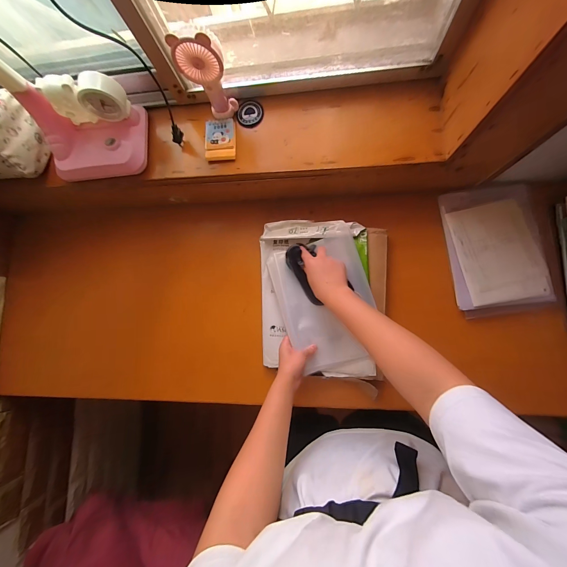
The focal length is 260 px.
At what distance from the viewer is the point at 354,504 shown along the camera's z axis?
33.7 cm

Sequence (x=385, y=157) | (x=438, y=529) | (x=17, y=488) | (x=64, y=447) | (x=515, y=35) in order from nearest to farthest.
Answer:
(x=438, y=529)
(x=515, y=35)
(x=385, y=157)
(x=17, y=488)
(x=64, y=447)

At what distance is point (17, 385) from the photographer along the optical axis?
2.401 ft

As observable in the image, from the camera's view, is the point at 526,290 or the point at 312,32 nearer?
the point at 526,290

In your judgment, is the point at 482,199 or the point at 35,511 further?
the point at 35,511

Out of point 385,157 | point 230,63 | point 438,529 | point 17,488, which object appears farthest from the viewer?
point 17,488

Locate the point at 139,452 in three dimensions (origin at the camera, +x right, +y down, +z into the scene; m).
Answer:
(-0.659, 0.775, 1.213)

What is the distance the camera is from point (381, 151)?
0.531 m

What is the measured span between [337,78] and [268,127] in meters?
0.172

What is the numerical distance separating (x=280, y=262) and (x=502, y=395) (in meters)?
0.550

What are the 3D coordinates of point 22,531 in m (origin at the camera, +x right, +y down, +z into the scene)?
(-0.760, 0.725, 0.771)

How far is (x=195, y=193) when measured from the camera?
618 mm

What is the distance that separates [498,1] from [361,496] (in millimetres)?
680

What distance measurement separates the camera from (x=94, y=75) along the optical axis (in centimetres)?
48.0

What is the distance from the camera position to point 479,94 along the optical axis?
0.401 meters

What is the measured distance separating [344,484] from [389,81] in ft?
2.353

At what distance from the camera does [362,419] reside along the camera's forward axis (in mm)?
715

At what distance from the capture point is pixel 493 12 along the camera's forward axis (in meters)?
0.365

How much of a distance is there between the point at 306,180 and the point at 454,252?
36.2 cm

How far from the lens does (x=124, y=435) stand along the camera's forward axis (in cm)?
115.7

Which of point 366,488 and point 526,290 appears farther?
point 526,290

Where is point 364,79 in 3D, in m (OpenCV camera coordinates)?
(0.164, -0.414, 0.538)

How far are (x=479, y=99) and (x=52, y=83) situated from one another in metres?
0.720
